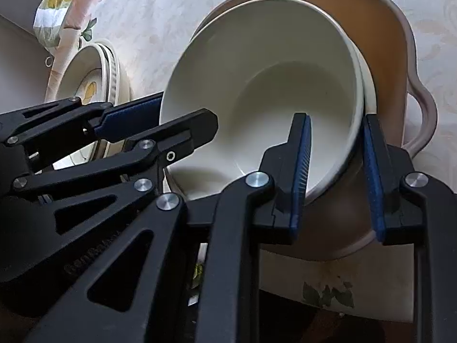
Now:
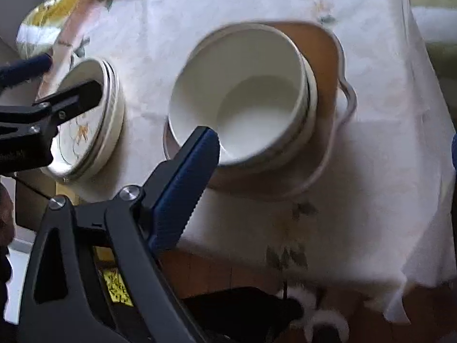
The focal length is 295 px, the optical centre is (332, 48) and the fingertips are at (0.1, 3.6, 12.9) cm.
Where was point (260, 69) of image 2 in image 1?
[290, 55]
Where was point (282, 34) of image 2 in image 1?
[317, 8]
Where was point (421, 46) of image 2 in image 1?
out of view
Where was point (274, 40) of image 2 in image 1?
[307, 16]
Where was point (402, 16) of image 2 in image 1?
out of view
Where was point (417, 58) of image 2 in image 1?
out of view
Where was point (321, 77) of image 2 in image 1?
[377, 72]
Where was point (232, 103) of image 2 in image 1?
[251, 100]
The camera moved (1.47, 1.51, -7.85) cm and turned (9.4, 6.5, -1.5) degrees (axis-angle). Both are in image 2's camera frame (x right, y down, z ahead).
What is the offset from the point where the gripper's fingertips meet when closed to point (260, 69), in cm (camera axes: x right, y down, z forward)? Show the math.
In image 1: (290, 55)
Lens distortion: small
Corrected for the turn = (290, 55) rotated by (-9.4, -6.5, 1.5) degrees = (253, 103)
Shift in y = 103 - 69 = 34 px
Pixels from centre = 103 - 48 = 55 px
Depth = (focal length × move down - pixels from centre × move ahead) / shift = (295 × 1.51 - 55 × (-7.85)) / 34 = (445.45 - (-431.75)) / 34 = 877.2 / 34 = 25.8 cm
Right of the camera ≈ -6.5 cm
Down from the camera ≈ 1.9 cm
From the fingertips = (right, down, depth) - fingertips = (-6.5, 1.9, 25.8) - (0.1, 3.6, 12.9) = (-6.6, -1.7, 12.9) cm
Is that point where the fingertips would close? no
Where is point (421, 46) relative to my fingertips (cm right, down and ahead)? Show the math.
In image 1: out of view, so can't triangulate
Depth by eye ≈ 23.4 cm
Right of the camera ≈ 7.3 cm
Down from the camera ≈ -0.2 cm
From the fingertips = (right, down, depth) - fingertips = (7.3, -0.2, 23.4) - (0.1, 3.6, 12.9) = (7.2, -3.8, 10.5) cm
Is that point where the fingertips would close? no
